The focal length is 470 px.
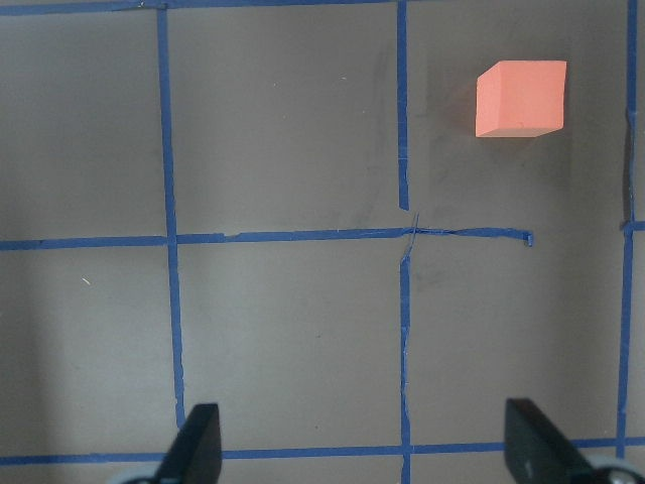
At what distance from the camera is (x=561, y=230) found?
0.49m

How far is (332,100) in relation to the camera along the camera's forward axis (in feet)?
1.56

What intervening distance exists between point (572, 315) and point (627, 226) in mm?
108

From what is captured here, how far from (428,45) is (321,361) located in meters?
0.34

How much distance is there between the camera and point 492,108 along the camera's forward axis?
0.43m

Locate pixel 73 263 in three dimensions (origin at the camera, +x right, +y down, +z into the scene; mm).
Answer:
(-262, 21, 489)

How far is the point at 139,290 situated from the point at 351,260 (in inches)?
8.84

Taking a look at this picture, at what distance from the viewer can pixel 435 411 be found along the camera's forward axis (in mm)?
505

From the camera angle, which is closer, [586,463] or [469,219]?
[586,463]

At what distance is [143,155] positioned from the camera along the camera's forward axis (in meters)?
0.48

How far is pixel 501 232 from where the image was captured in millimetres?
488

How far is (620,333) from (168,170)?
0.51m

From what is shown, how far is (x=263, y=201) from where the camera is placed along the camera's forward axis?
0.48 m

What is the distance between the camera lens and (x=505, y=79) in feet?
1.37

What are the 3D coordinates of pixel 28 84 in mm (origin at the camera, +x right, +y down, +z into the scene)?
(-299, -161, 472)

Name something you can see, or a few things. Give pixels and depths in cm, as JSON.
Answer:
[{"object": "orange block", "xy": [519, 97], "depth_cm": 41.9}]

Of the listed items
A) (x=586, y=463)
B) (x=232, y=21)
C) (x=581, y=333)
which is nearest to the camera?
(x=586, y=463)

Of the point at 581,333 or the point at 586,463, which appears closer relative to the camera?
the point at 586,463
